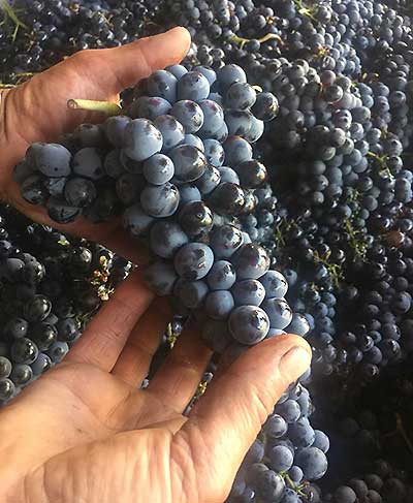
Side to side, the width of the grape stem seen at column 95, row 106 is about 0.3 cm.
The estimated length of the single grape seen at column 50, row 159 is 1.6 cm.
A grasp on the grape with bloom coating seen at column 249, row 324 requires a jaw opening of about 1.3 cm.
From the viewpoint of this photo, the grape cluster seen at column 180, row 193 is 32.1 cm away.
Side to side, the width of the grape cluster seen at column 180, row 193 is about 8.1 cm.
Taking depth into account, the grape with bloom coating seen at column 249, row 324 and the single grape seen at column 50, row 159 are 8.6 cm apart.
